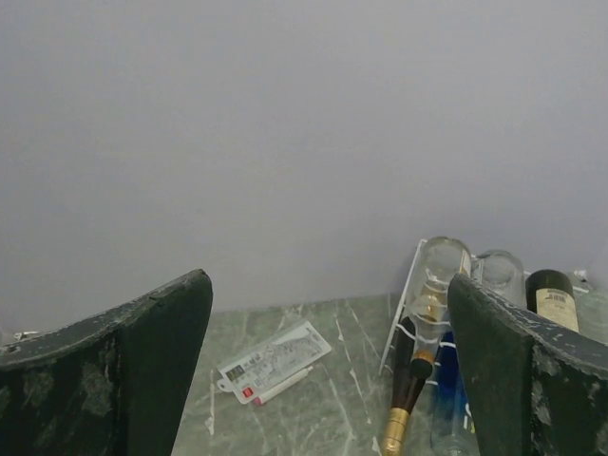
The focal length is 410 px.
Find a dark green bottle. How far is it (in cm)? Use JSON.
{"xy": [548, 285], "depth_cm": 64.4}
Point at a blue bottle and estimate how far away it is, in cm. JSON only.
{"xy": [447, 429], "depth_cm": 55.3}
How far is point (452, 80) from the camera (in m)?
0.60
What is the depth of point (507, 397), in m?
0.09
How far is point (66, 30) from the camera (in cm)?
44.8
